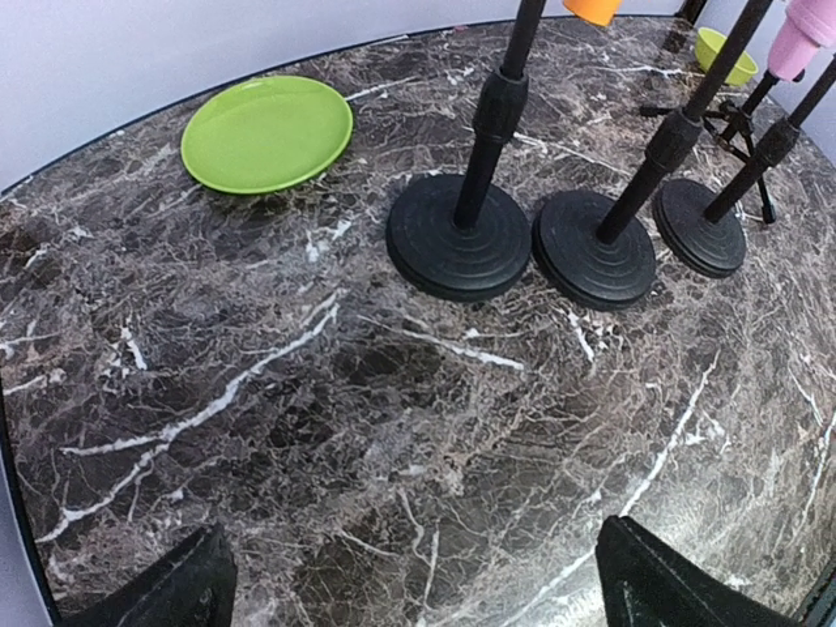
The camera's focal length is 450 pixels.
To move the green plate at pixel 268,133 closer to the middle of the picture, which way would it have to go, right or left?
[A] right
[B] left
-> A
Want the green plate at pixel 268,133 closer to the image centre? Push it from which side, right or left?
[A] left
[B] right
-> A
